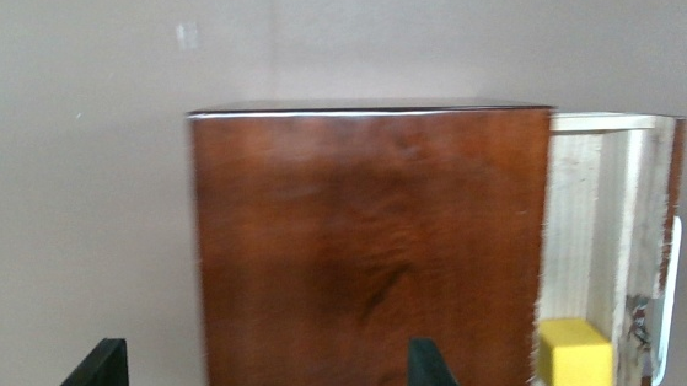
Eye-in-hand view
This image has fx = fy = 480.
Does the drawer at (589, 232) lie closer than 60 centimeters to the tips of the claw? yes
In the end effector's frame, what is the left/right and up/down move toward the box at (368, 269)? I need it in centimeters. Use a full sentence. The sideways and vertical offset from the gripper's axis to the box at (368, 269) is 6.2 centimeters to the right and 2.4 centimeters down.
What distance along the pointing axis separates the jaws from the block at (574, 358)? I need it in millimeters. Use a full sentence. Along the tool axis, the block at (574, 358) sits beyond the tool tip by 224 millimeters.
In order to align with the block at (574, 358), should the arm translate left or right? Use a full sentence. The block at (574, 358) lies to the gripper's right.
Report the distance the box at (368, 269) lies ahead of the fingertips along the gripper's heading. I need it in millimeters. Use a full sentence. The forward distance from the fingertips along the gripper's pointing direction to the box at (368, 269) is 189 millimeters.
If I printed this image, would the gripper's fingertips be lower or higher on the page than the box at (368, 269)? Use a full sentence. In the image, the gripper's fingertips appear lower than the box at (368, 269).
